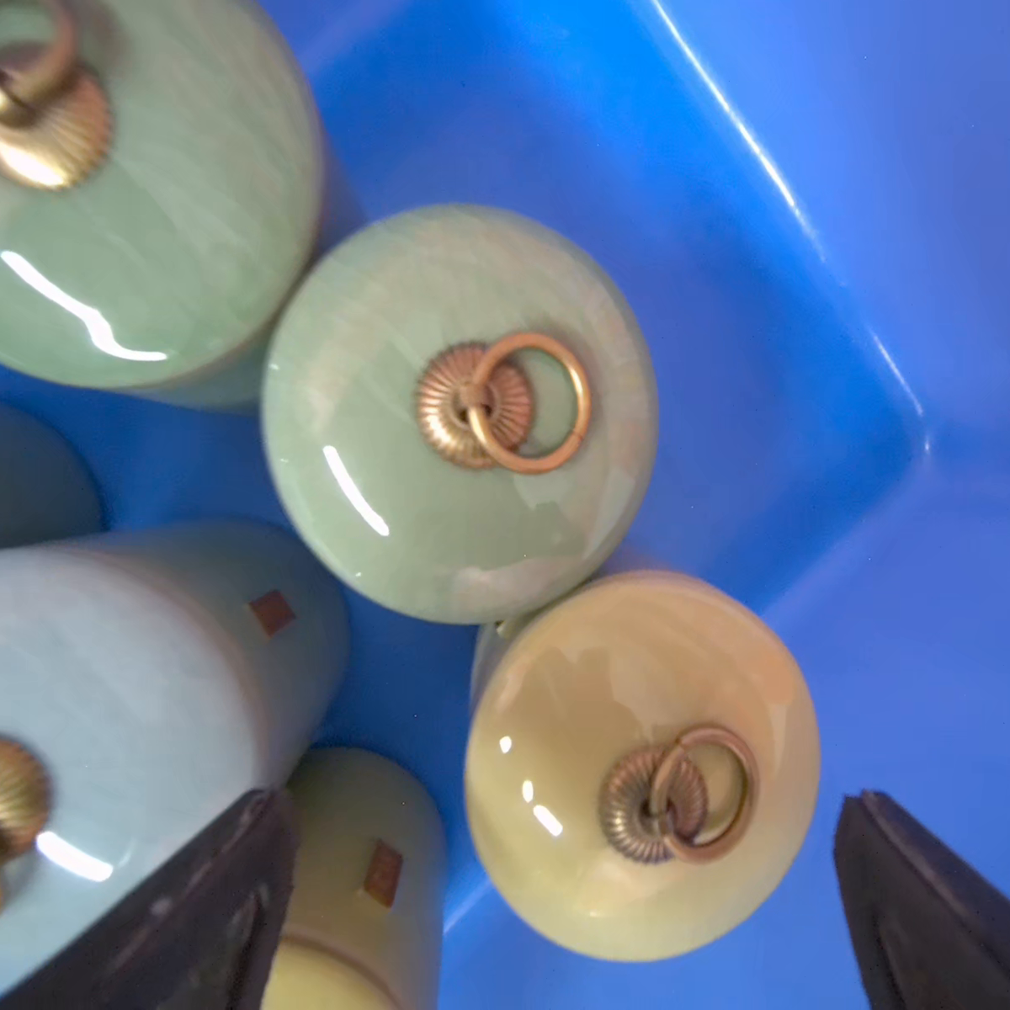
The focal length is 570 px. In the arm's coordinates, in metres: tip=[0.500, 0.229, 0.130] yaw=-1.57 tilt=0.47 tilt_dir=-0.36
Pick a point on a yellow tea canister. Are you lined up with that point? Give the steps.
Yellow tea canister: at (610, 699)
Going straight down, the gripper lands at: (564, 772)
Gap right in the image ~ 0.009 m
Gap up in the image ~ 0.014 m
Image right, in the arm's axes = (cos(yaw), sin(yaw)) = (cos(-1.57), sin(-1.57)) = (0.001, -1.000)
Image up, in the arm's axes = (-sin(yaw), cos(yaw)) = (1.000, 0.001)
Move = gap right * image right + gap up * image up = 0.009 * (0.001, -1.000) + 0.014 * (1.000, 0.001) = (0.014, -0.009) m
Target = tip + move = (0.500, 0.229) + (0.014, -0.009) = (0.514, 0.220) m
Length of the move = sqrt(0.014**2 + (-0.009)**2) = 0.017 m
Lined up (within 0.02 m)? 0.017 < 0.02, so yes
